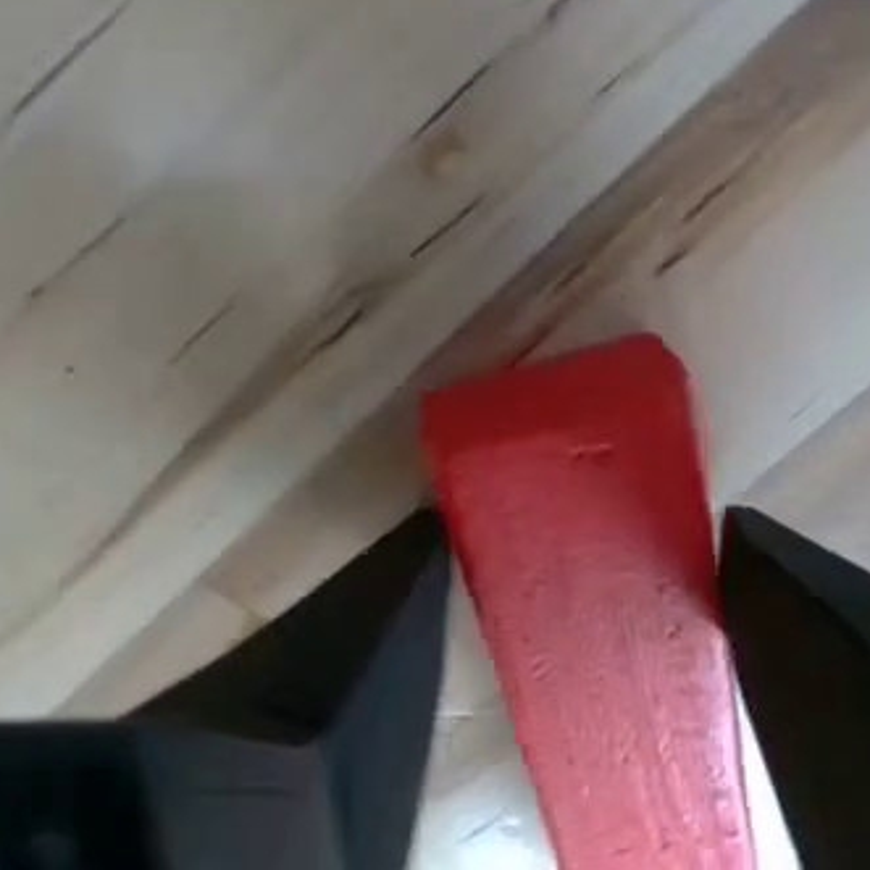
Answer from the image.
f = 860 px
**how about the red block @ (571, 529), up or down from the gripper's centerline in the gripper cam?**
up

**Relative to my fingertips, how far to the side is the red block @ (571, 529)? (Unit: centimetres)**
0.4 centimeters left

